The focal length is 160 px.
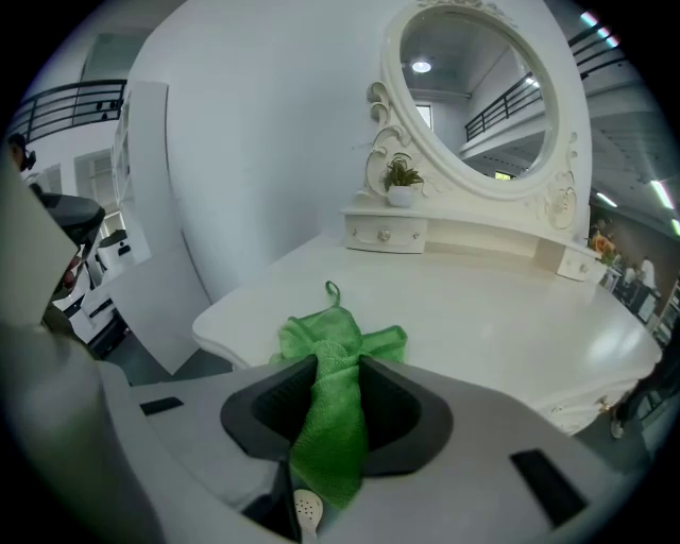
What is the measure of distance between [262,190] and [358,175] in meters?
0.351

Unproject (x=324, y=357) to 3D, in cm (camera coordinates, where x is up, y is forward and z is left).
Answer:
(-5.8, 10.3, 1.1)

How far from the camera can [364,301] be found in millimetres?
209

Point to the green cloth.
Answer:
(337,344)

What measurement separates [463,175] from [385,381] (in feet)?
1.497

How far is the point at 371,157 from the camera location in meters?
0.349

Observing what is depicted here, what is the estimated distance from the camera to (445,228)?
353 mm

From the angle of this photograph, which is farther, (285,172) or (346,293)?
(285,172)

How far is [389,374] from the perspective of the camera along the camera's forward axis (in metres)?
0.077

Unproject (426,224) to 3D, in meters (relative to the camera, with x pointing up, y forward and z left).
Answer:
(0.098, 0.288, -0.170)

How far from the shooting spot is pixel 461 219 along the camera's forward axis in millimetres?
256

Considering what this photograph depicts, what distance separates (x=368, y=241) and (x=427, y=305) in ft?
0.617

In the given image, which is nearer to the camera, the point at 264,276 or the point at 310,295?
the point at 310,295

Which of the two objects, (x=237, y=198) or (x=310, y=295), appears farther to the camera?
(x=237, y=198)

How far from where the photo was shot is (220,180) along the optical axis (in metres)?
0.543

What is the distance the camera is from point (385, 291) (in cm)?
22.3

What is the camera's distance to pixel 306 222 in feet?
1.722

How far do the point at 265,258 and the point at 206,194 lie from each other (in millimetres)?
461
